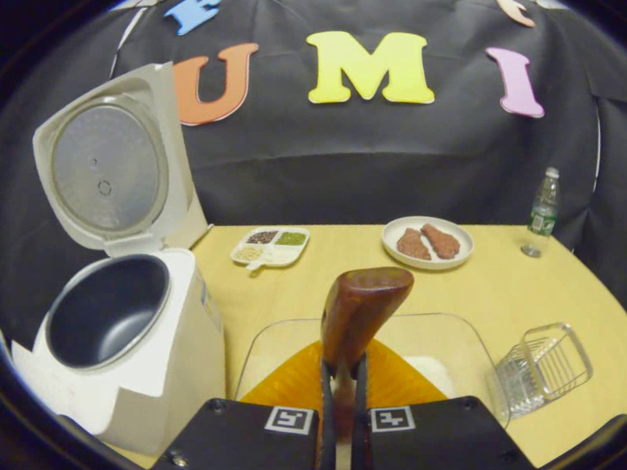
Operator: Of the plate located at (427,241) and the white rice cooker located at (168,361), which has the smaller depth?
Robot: When the plate located at (427,241) and the white rice cooker located at (168,361) are compared by distance to the camera, the closer is the white rice cooker.
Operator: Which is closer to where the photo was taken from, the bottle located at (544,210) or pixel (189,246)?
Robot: Of the two, the bottle located at (544,210) and pixel (189,246), the one nearest the camera is the bottle located at (544,210).
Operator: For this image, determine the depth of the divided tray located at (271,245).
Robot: Judging by eye, the divided tray located at (271,245) is 570mm from the camera.
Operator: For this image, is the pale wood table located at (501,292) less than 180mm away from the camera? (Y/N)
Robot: N
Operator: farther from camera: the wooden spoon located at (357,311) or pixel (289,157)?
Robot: In this photo, of the wooden spoon located at (357,311) and pixel (289,157), the more distant one is pixel (289,157).
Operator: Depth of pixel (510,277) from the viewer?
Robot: Along the camera's viewing axis, pixel (510,277) is 368mm out.
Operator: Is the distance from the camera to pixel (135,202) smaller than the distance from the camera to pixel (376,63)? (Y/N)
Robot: Y
